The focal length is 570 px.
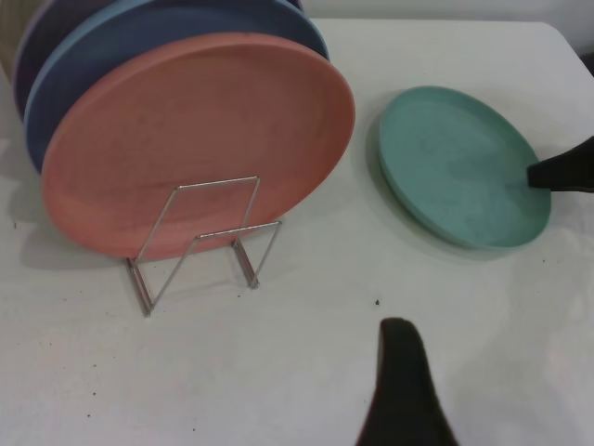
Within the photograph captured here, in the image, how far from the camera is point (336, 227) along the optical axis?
50.3 cm

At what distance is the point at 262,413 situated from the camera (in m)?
0.40

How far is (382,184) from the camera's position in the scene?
0.55 m

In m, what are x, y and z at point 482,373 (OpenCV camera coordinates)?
(0.149, 0.121, 0.479)

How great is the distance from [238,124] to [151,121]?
58 millimetres

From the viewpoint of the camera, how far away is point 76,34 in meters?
0.29

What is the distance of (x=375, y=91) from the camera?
2.021ft

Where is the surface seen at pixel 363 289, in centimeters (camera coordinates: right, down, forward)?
(5.1, 5.1, 48.0)

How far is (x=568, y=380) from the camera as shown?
508mm

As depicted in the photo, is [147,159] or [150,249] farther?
[150,249]

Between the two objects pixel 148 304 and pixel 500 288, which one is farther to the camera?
pixel 500 288

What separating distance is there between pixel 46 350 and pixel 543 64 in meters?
0.70

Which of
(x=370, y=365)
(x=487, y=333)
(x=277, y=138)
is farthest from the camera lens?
(x=487, y=333)

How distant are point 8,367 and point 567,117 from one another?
2.221 ft

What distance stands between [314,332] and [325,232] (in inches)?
3.71

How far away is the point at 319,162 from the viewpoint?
0.42 m

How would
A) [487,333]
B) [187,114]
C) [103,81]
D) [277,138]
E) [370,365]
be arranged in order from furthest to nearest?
[487,333], [370,365], [277,138], [187,114], [103,81]

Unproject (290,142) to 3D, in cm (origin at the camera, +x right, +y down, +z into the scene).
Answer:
(-0.9, -6.1, 39.7)

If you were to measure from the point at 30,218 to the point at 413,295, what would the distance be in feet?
1.02

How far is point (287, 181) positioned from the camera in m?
0.43

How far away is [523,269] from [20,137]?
1.509 feet

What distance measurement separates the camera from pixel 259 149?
1.285 feet

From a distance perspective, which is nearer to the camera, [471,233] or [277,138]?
[277,138]
